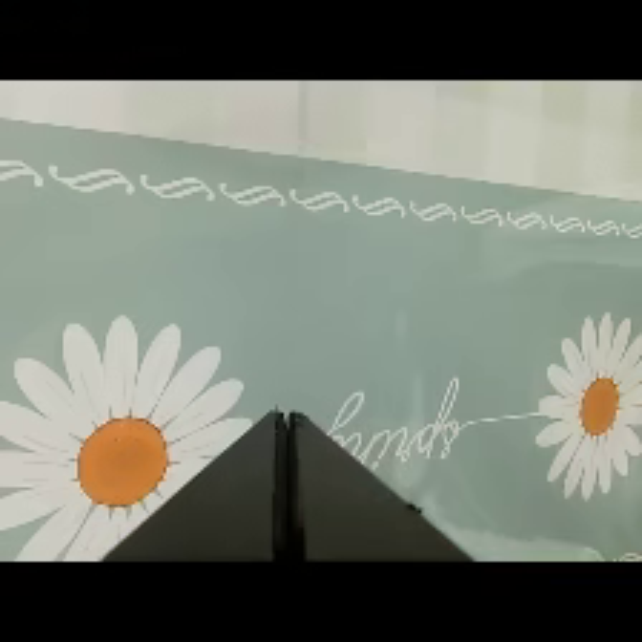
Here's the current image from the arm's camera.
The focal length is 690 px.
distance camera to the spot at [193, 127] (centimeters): 28.2
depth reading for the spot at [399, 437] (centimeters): 36.3
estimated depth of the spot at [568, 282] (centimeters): 41.6
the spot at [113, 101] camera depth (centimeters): 26.4
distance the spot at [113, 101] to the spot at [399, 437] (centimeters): 21.4
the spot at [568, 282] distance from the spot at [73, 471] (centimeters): 30.3
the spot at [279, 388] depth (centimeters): 32.0
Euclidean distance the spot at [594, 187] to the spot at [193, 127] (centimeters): 26.0
